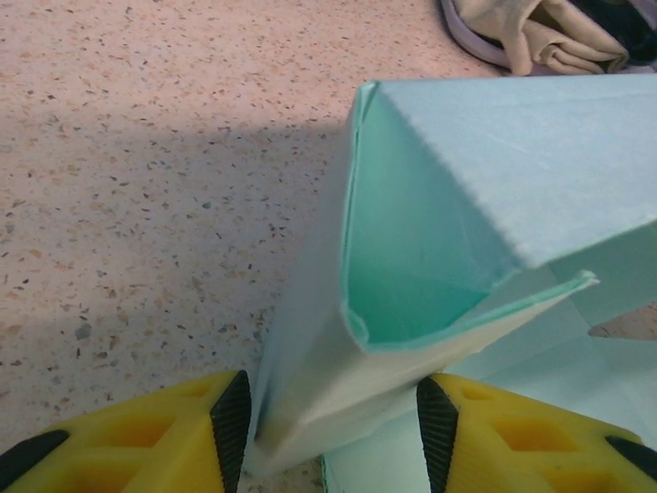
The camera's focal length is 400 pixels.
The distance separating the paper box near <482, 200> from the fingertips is 6.0 centimeters.
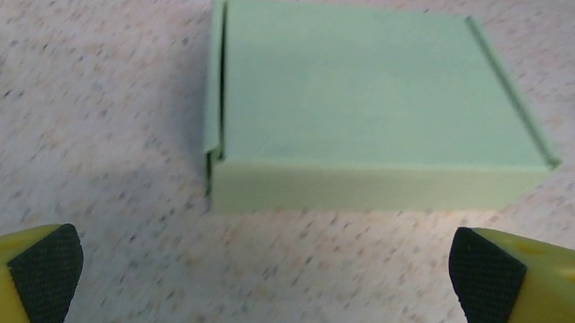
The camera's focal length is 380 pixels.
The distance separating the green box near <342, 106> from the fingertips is 8.9 centimeters.
